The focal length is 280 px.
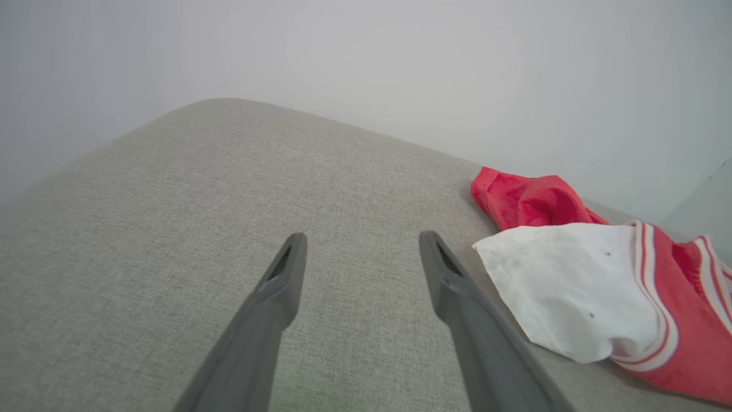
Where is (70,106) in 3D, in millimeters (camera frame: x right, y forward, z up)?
(-647, 595, 199)

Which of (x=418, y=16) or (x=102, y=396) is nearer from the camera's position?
(x=102, y=396)

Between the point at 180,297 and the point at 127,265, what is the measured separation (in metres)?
0.046

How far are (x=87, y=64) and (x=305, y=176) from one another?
26.44 inches

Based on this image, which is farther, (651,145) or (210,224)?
(651,145)

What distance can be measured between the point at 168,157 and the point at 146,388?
0.706 ft

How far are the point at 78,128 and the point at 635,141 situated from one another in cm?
122.4

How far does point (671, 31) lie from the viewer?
447 millimetres

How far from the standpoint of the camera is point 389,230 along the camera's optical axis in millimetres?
255

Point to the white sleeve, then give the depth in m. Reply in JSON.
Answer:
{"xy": [572, 286], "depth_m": 0.185}

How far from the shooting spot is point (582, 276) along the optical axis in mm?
185

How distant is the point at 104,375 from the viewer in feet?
0.468

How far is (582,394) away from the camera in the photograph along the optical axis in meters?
0.182

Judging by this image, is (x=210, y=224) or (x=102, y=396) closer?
(x=102, y=396)

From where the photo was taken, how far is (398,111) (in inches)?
22.68

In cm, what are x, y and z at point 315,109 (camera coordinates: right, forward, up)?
(-10.2, 58.9, 18.3)

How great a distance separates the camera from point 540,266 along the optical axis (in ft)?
0.643

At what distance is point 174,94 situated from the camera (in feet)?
1.994
